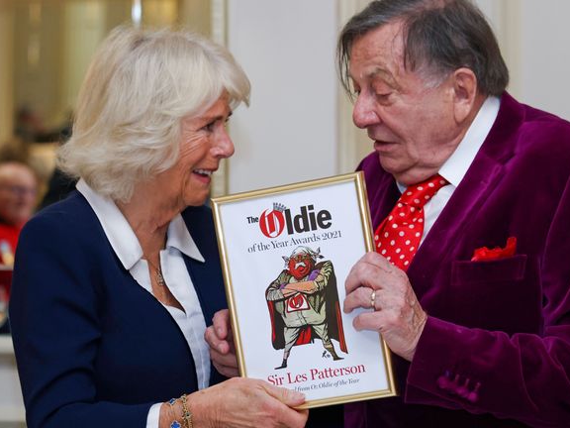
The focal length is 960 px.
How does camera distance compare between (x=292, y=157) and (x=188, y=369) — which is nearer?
(x=188, y=369)

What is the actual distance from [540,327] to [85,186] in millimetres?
1070

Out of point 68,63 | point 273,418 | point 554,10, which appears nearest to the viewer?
point 273,418

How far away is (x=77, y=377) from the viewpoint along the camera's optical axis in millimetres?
2019

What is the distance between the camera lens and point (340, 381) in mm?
1971

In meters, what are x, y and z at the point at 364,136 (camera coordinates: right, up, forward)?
(0.28, 0.27, 3.38)

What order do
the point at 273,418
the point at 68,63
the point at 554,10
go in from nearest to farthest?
the point at 273,418 < the point at 554,10 < the point at 68,63

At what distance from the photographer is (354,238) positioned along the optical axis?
6.52 feet

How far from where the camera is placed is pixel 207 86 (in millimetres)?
2188

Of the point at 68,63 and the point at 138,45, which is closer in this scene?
the point at 138,45

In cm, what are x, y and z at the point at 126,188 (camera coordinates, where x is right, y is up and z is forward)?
(-36, 6, 220)

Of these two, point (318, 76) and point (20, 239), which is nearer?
point (20, 239)

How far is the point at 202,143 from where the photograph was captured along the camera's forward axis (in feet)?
7.27

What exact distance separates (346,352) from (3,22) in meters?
3.52

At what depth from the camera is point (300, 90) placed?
3406 millimetres

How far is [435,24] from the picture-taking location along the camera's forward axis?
211cm

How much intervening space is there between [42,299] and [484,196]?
38.0 inches

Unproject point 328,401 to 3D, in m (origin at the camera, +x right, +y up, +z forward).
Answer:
(0.09, -0.38, 1.97)

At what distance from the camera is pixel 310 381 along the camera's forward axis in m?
1.98

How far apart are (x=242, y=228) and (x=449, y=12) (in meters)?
0.66

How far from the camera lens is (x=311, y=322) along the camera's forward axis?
1985mm

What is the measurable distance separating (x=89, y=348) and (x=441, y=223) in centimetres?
80

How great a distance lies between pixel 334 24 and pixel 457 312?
63.1 inches
